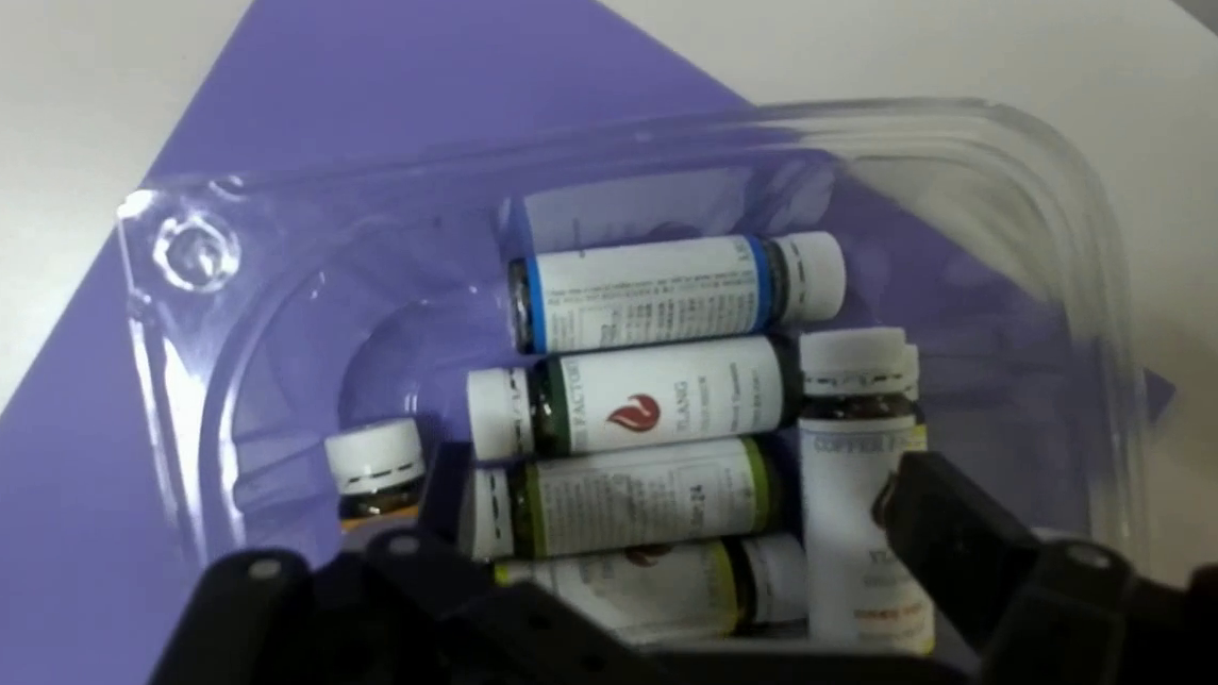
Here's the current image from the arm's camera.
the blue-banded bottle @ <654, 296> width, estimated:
2.4 cm
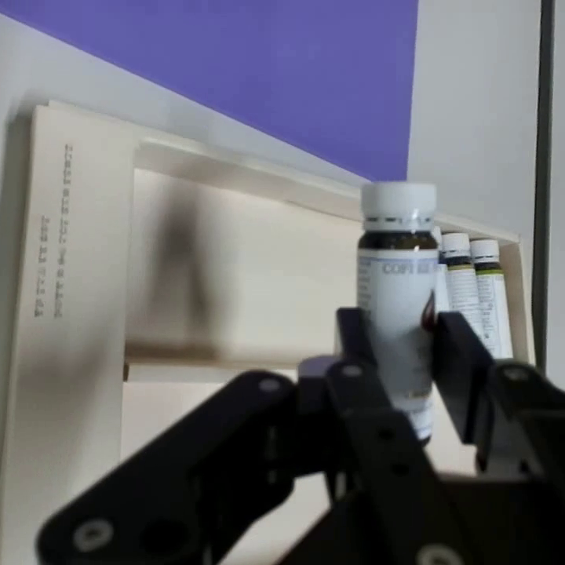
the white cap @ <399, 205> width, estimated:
1.4 cm
